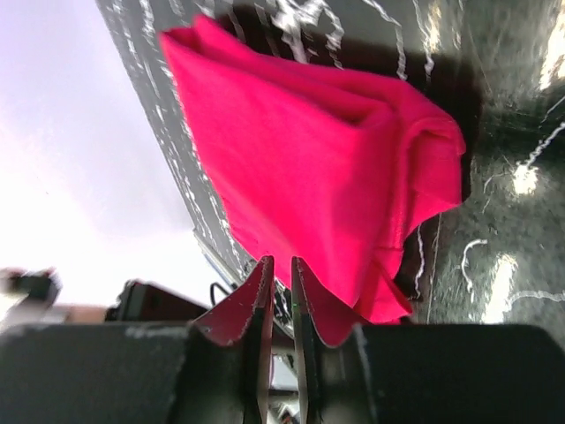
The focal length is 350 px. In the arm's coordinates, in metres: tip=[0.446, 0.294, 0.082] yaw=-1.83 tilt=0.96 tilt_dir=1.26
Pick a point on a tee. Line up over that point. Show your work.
Tee: pixel (318, 177)
Spot straight below the gripper: (337, 228)
Gap right in the picture ≈ -0.019 m
Gap up in the picture ≈ 0.017 m
Picture right, in the arm's axes = (cos(yaw), sin(yaw)) = (cos(-1.83), sin(-1.83)) = (-0.256, -0.967)
Picture up, in the arm's axes = (-sin(yaw), cos(yaw)) = (0.967, -0.256)
Move = gap right * picture right + gap up * picture up = -0.019 * (-0.256, -0.967) + 0.017 * (0.967, -0.256) = (0.021, 0.014) m
Goal = tip + move = (0.446, 0.294) + (0.021, 0.014) = (0.467, 0.308) m
Length of the move = sqrt(0.021^2 + 0.014^2) = 0.025 m
Lined up already (within 0.02 m)? 0.025 >= 0.02, so no
